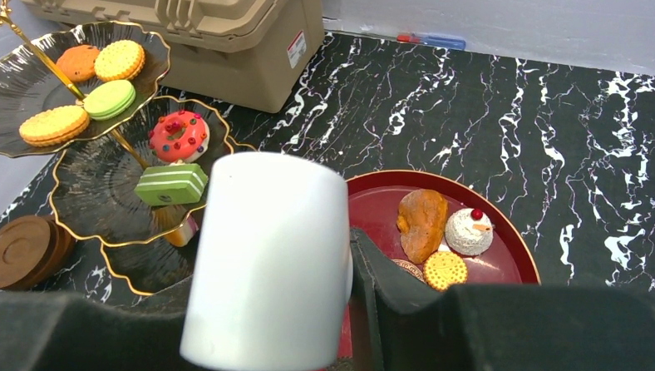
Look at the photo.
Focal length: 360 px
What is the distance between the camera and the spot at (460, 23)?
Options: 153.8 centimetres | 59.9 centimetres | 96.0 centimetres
59.9 centimetres
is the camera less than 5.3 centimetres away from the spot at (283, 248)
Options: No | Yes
No
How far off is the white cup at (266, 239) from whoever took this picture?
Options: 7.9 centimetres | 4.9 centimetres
7.9 centimetres
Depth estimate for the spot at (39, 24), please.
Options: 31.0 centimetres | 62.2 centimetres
62.2 centimetres
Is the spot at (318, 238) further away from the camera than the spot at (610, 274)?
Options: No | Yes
No
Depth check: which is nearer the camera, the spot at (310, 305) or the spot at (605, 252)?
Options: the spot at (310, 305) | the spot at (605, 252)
the spot at (310, 305)
